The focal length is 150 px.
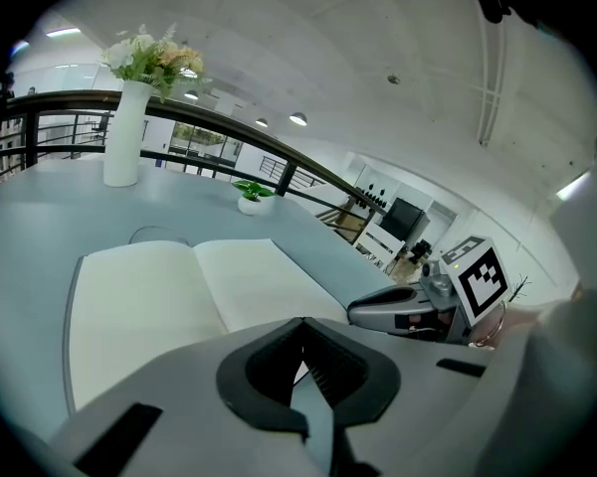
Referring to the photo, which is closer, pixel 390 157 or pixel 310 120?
pixel 390 157

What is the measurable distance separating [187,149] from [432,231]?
9148mm

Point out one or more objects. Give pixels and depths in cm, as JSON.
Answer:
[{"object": "pages", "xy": [180, 284], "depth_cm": 13.6}]

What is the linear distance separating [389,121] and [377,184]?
243.4 centimetres

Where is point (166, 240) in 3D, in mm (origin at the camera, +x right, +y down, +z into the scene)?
(-185, 2, 173)

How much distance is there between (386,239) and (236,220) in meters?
1.239

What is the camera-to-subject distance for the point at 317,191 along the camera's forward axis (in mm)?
3032

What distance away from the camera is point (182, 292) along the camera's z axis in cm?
13.0

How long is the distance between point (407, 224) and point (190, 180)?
73.54 inches

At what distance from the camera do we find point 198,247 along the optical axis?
0.678ft

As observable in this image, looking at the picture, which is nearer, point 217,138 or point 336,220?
point 336,220

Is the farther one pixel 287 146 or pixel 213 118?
pixel 287 146

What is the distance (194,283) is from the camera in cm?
14.7

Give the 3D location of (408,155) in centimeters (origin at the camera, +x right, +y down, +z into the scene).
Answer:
(244.8, -188.0, 268.5)

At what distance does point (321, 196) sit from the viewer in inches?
122.65

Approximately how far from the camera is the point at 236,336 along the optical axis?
0.073 metres

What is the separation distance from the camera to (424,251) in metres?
4.236

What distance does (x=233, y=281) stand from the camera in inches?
7.48
